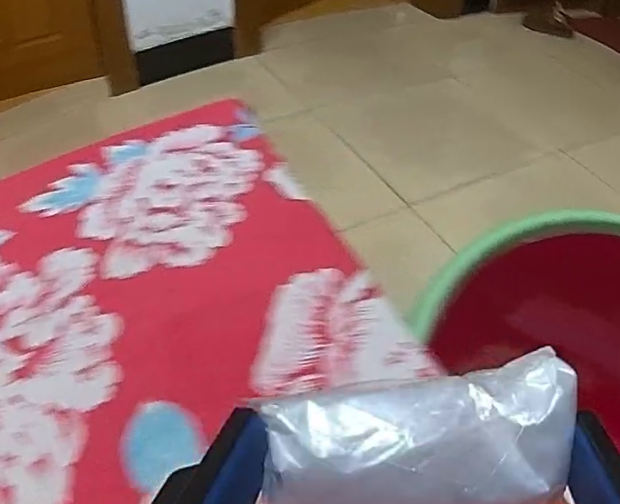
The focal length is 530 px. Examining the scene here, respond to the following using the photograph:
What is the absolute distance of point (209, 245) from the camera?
268 mm

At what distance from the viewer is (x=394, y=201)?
1159mm

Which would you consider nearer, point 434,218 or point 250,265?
point 250,265

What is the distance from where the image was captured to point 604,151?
1.280 m

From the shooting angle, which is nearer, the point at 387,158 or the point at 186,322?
the point at 186,322

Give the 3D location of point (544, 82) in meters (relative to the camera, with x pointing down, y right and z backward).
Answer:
(-0.581, 0.762, -1.582)

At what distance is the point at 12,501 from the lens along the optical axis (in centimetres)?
17.1

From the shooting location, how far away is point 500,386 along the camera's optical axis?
0.102 metres

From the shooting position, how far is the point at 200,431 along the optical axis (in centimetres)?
19.3

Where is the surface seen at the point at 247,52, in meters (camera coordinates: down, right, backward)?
(-0.699, -0.243, -1.770)

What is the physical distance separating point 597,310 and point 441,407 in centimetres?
26.7

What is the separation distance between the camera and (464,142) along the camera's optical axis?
1320 millimetres

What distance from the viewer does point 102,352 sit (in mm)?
223

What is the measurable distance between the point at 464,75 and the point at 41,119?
1422 mm

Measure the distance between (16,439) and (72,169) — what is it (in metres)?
0.196

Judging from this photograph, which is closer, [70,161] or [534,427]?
[534,427]

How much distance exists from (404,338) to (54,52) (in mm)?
1909
